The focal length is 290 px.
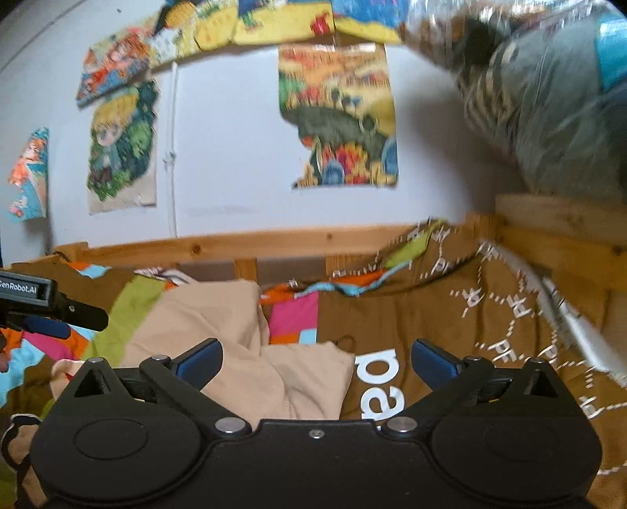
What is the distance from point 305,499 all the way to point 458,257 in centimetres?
43.6

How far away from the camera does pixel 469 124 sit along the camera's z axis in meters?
0.488

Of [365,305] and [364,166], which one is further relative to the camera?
[364,166]

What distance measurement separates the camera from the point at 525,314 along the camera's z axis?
31.1cm

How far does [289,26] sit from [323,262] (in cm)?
60.2

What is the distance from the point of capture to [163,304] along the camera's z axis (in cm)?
38.6

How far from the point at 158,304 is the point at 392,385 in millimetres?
350

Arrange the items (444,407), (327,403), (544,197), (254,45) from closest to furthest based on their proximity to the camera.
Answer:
(444,407) < (327,403) < (544,197) < (254,45)

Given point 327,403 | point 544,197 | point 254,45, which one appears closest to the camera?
point 327,403

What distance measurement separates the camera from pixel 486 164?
1.987ft

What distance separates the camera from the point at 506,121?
35.1cm

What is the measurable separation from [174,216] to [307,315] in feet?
1.412

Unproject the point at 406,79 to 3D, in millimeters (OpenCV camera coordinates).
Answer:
(214, -461, 574)

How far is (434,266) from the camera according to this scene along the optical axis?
432 millimetres

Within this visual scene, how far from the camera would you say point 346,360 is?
1.025 feet

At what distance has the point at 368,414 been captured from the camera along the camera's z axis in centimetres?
30.6

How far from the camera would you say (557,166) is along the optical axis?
0.289 meters

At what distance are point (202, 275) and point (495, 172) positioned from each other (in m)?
0.751

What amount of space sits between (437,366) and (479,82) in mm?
510

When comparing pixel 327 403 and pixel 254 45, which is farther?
pixel 254 45

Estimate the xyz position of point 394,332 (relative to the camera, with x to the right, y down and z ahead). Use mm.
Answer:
(110, 91, 401)

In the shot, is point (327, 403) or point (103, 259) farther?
point (103, 259)

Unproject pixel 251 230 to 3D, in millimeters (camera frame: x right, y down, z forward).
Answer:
(-153, -90, 655)
